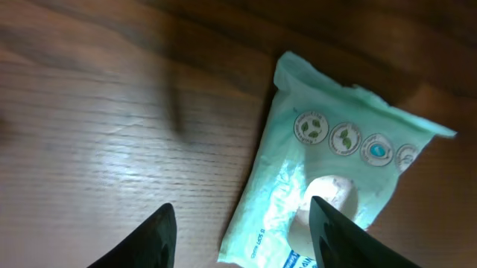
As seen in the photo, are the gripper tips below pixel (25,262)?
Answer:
no
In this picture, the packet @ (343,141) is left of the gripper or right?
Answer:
right
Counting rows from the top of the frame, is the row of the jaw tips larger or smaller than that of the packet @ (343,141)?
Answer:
larger
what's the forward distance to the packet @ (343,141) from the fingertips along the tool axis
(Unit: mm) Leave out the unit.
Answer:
34
